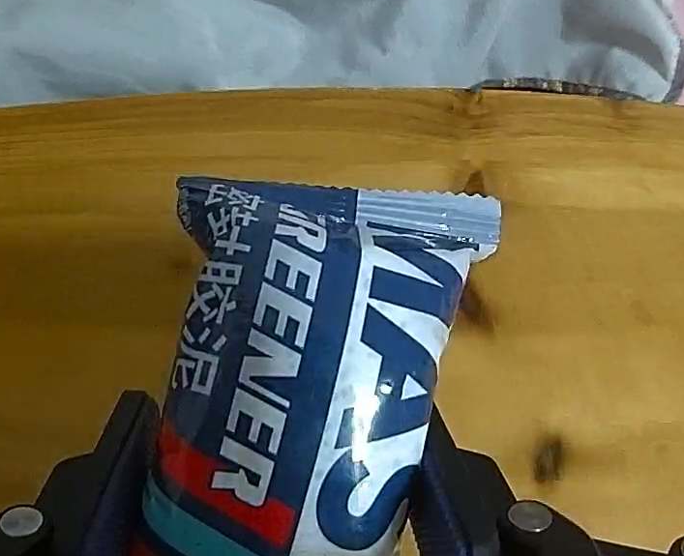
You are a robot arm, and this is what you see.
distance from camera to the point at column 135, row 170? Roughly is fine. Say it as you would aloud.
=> twenty-five centimetres
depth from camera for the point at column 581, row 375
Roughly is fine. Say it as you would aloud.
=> twenty centimetres
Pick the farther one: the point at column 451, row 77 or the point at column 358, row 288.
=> the point at column 451, row 77
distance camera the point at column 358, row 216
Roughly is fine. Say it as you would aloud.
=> ten centimetres
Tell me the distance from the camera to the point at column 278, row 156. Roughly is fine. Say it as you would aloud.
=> twenty-five centimetres
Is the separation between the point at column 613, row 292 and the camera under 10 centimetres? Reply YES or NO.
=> NO
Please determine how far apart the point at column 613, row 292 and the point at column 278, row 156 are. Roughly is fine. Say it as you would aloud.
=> fifteen centimetres
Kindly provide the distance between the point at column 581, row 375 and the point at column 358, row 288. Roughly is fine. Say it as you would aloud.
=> fourteen centimetres
